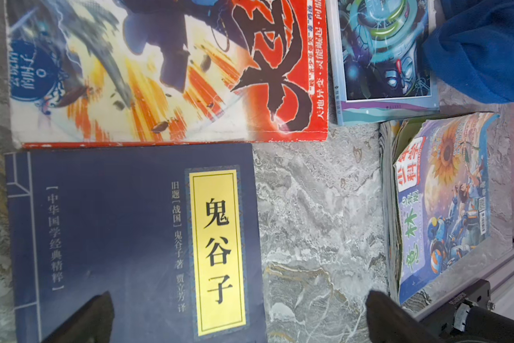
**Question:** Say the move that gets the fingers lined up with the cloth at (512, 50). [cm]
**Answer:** right 28.5, up 5.7

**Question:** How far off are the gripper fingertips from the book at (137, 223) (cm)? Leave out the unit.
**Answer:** 8.1

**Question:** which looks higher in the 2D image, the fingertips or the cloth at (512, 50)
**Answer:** the cloth at (512, 50)

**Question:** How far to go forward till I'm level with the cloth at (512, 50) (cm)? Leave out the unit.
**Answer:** 22.9

